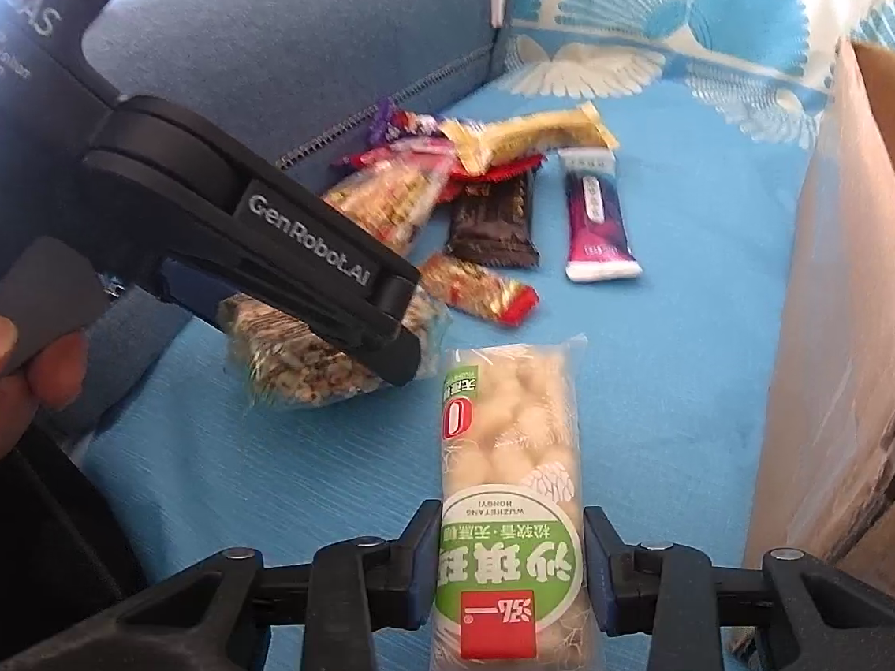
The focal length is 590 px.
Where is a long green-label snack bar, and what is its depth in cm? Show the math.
Location: (512, 482)
Opposite edges: (442, 512), (582, 510)
Size in pixels = √((582 - 442)² + (512 - 510)²) = 140 px
Real size ≈ 3.2 cm
Depth = focal length × real size / size in pixels = 590 × 3.2 / 140 = 13.5 cm
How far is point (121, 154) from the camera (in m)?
0.09
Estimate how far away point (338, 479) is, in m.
0.22
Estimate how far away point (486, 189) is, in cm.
34.2
